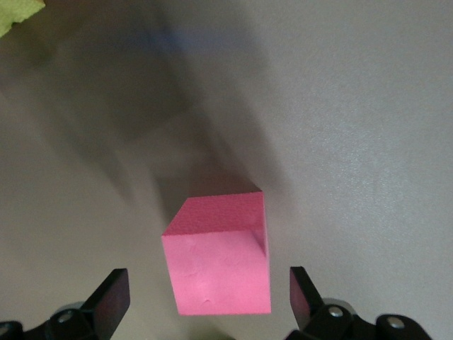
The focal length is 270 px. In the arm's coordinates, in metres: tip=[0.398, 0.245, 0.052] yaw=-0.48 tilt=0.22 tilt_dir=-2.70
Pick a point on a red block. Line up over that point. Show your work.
Red block: pixel (220, 263)
Going straight down, the gripper lands at: (210, 270)
Gap right in the picture ≈ 0.007 m
Gap up in the picture ≈ 0.007 m
Picture right, in the arm's axes = (cos(yaw), sin(yaw)) = (cos(-0.48), sin(-0.48)) = (0.887, -0.462)
Picture up, in the arm's axes = (-sin(yaw), cos(yaw)) = (0.462, 0.887)
Move = gap right · picture right + gap up · picture up = 0.007 · (0.887, -0.462) + 0.007 · (0.462, 0.887) = (0.009, 0.003) m
Target = tip + move = (0.398, 0.245) + (0.009, 0.003) = (0.407, 0.248) m
Distance to move = √(0.009² + 0.003²) = 0.009 m
Already lined up (within 0.02 m)? 0.009 < 0.02, so yes
